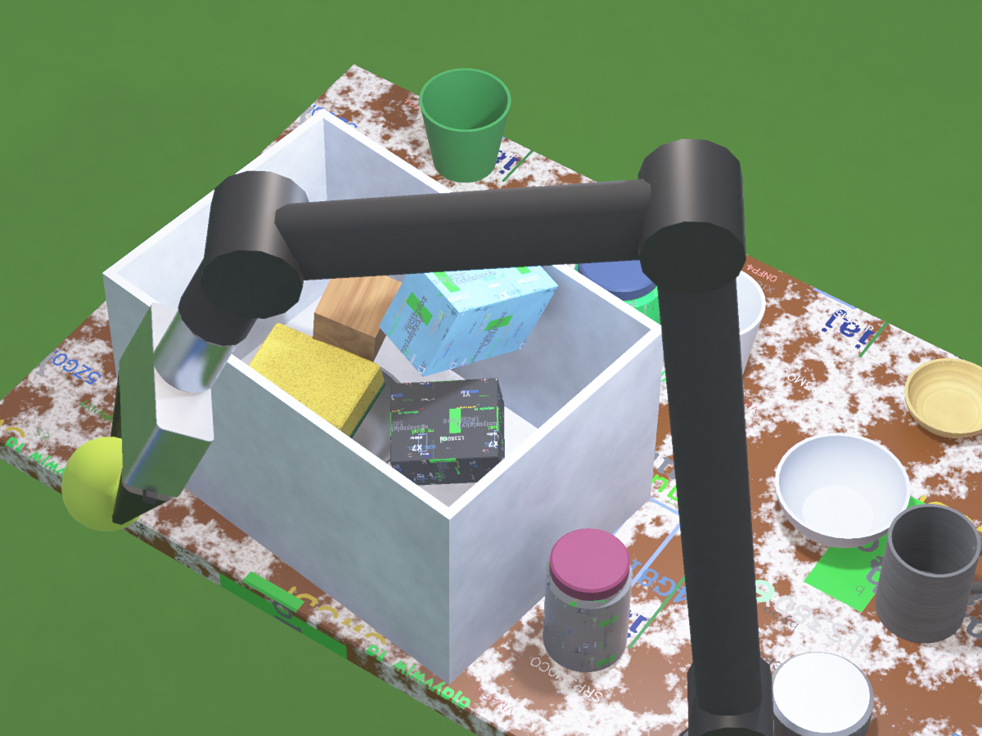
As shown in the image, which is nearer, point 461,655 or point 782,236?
point 461,655

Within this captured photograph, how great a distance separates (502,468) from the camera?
2.148 metres

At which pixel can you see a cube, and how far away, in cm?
[354,313], 236.4 cm

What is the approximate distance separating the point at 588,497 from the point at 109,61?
1692mm

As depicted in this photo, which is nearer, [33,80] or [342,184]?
[342,184]

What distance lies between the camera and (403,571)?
221.8cm

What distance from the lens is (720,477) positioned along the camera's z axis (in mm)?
1888

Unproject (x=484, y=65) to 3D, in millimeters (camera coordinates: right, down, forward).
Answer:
(-9, -411, 3800)

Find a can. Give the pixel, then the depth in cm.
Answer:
[821, 697], 223.6 cm

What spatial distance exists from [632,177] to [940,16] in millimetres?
542

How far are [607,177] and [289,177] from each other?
1301mm

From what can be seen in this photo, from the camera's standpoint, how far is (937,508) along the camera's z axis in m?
2.293

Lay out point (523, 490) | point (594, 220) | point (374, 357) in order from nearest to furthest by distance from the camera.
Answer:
point (594, 220), point (523, 490), point (374, 357)

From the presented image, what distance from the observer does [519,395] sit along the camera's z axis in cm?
244.5

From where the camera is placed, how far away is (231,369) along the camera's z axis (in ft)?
7.279

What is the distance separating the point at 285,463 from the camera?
7.384 ft

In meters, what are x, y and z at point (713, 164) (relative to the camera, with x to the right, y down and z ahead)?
(0.137, -0.125, 1.720)

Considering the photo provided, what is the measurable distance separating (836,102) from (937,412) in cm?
135.0

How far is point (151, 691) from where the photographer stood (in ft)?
10.252
